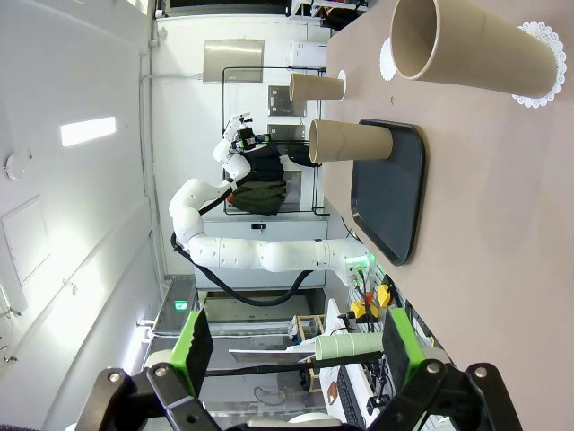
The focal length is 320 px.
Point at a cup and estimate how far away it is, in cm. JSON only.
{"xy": [335, 141], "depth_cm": 58.7}
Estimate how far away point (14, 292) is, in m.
1.404
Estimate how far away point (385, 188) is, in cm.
66.5
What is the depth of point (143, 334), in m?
3.814
